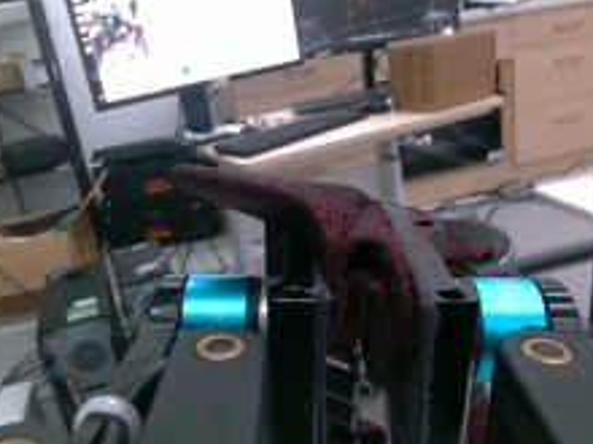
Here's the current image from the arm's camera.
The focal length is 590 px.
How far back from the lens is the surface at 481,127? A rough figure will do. About 279 centimeters
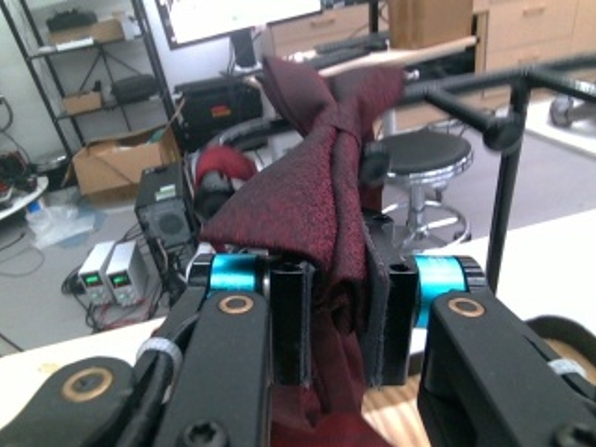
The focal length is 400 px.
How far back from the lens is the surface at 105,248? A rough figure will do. About 152 centimeters
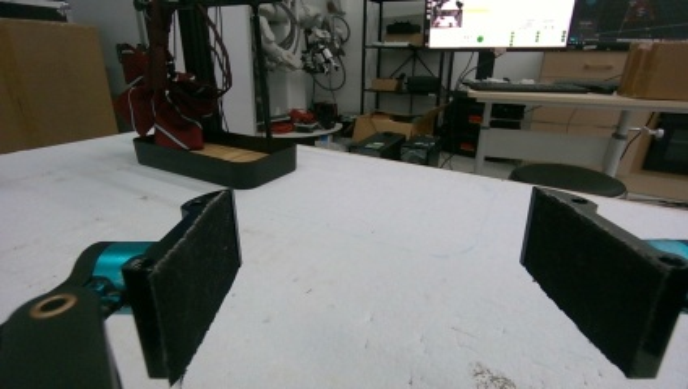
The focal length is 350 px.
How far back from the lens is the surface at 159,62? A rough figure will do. About 43 centimeters
